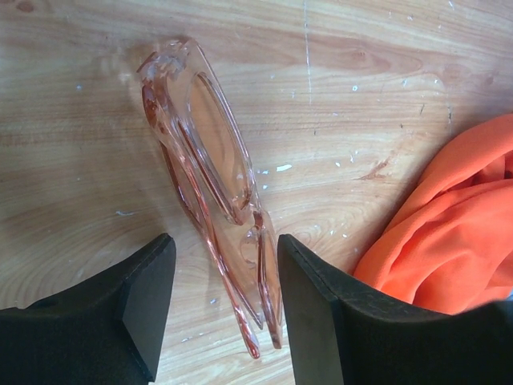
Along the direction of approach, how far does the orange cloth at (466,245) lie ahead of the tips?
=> 3.7 centimetres.
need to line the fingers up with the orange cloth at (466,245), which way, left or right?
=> Right.
